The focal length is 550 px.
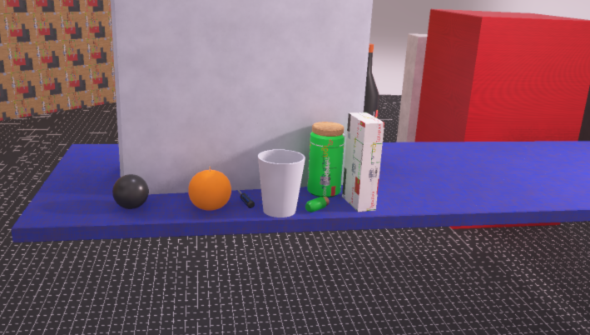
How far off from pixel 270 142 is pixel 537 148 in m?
0.873

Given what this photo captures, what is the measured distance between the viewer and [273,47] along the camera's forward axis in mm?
1091

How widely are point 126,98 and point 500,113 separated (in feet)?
6.662

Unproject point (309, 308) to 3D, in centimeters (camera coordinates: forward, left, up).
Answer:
(205.4, -5.6, -52.8)

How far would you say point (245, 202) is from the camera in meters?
1.091

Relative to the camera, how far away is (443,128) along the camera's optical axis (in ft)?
9.309

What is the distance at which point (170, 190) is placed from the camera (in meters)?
1.138

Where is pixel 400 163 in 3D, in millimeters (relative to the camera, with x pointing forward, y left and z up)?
(1395, -271, 10)

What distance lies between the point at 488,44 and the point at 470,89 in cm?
21.6

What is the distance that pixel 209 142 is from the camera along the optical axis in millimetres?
1125

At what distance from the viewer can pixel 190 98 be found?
42.72 inches

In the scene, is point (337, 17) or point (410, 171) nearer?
point (337, 17)

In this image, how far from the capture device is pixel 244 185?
1.174 meters

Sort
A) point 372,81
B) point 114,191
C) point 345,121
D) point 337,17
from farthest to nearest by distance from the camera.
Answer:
1. point 372,81
2. point 345,121
3. point 337,17
4. point 114,191

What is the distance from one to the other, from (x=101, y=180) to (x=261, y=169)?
1.293 feet

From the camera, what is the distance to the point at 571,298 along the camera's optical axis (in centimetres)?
219.8

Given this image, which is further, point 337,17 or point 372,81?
point 372,81
